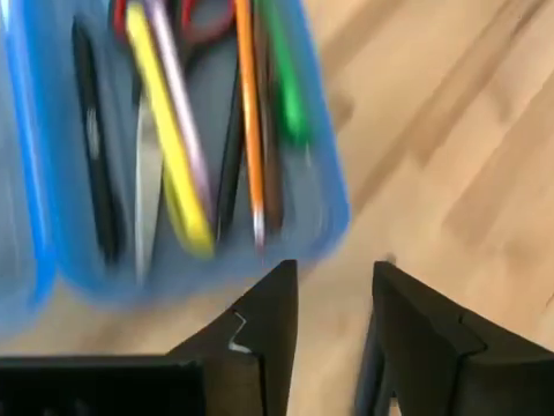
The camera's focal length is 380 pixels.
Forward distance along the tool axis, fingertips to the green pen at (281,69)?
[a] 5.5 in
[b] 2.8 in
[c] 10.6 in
a
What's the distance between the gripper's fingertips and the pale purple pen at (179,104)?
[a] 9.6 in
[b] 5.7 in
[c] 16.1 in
b
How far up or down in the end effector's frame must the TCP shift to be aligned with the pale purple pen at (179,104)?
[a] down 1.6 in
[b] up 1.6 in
b
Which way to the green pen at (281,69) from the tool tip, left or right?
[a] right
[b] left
b
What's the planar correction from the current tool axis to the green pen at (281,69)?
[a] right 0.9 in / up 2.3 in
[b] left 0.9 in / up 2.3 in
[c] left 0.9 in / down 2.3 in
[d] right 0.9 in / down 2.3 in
b
